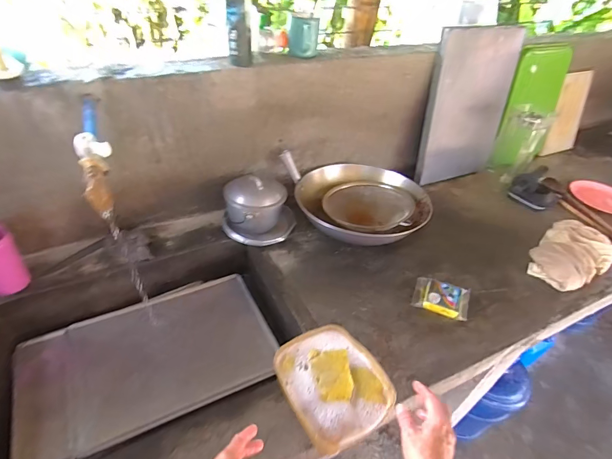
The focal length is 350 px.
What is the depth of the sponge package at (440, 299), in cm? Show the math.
Edge pixels: (414, 290), (468, 307)
Physical size ≈ 13.8 cm
Apparent size = √((468 - 414)² + (307 - 290)²) = 57 px
Distance from the camera = focal length × physical size / apparent size = 350 × 13.8 / 57 = 84.7 cm
